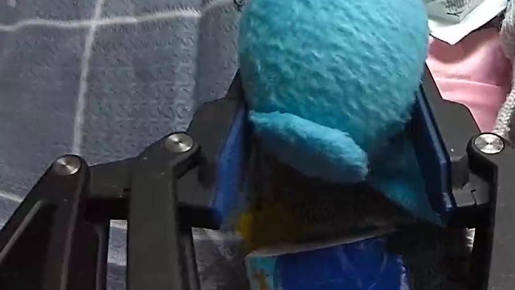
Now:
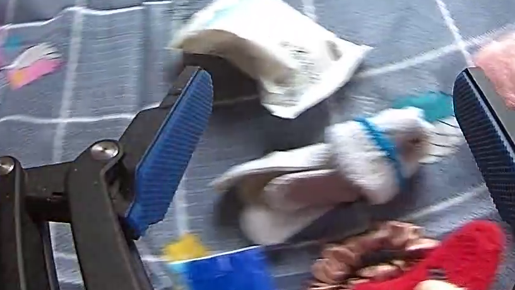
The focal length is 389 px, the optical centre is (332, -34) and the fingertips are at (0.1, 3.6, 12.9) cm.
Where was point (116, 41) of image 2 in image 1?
out of view
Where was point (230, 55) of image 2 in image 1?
out of view
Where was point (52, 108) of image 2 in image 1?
[82, 5]
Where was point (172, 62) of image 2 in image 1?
out of view
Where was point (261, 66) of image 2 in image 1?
out of view
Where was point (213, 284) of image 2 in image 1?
out of view
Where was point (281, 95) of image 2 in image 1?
[443, 5]
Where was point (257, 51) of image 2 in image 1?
out of view
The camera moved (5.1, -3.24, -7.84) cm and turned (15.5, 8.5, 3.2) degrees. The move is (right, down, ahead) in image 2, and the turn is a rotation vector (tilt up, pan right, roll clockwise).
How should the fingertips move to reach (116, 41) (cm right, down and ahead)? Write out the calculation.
Match in image 1: out of view, so can't triangulate
Depth ~ 28.3 cm
Right of the camera ~ -17.9 cm
Down from the camera ~ 6.2 cm
From the fingertips = (right, down, depth) - fingertips = (-17.9, 6.2, 28.3) - (0.1, 3.6, 12.9) = (-18.0, 2.6, 15.4) cm
Is that point where the fingertips would close? no
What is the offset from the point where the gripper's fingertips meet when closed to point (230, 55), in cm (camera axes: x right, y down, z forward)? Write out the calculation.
Match in image 1: out of view, so can't triangulate
Depth ~ 25.5 cm
Right of the camera ~ -6.9 cm
Down from the camera ~ 6.1 cm
From the fingertips = (right, down, depth) - fingertips = (-6.9, 6.1, 25.5) - (0.1, 3.6, 12.9) = (-7.0, 2.5, 12.6) cm
Is that point where the fingertips would close? no
